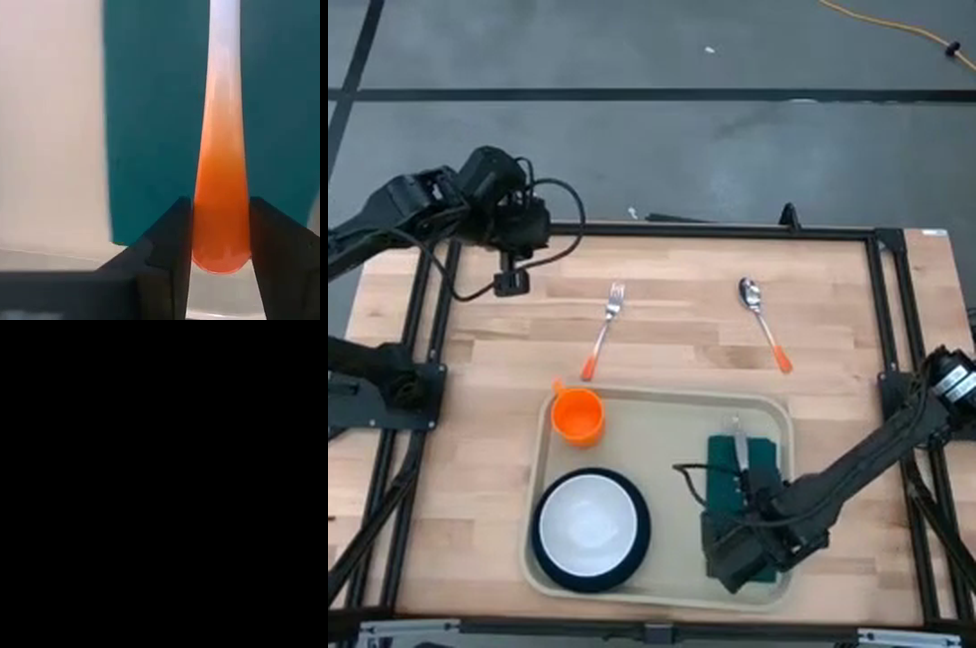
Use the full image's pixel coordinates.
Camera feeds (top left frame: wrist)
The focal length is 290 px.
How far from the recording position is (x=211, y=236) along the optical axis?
9.5 centimetres

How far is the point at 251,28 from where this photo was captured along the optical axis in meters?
0.134

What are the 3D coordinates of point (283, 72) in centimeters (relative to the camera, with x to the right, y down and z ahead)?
(6.2, -4.4, 13.9)

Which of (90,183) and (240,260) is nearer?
(240,260)

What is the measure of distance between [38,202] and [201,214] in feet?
0.460

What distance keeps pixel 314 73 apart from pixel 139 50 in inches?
3.47

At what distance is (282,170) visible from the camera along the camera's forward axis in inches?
6.17

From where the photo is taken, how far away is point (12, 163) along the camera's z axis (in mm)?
193

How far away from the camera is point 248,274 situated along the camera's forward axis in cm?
18.5

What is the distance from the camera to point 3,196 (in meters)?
0.204

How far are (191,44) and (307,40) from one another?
0.183ft

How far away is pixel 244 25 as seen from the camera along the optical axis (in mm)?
134

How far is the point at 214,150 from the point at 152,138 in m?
0.070

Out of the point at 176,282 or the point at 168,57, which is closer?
the point at 176,282

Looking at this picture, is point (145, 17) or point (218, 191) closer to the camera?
point (218, 191)

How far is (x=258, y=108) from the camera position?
14.7cm

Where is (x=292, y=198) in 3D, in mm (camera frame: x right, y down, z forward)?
(78, 23, 162)
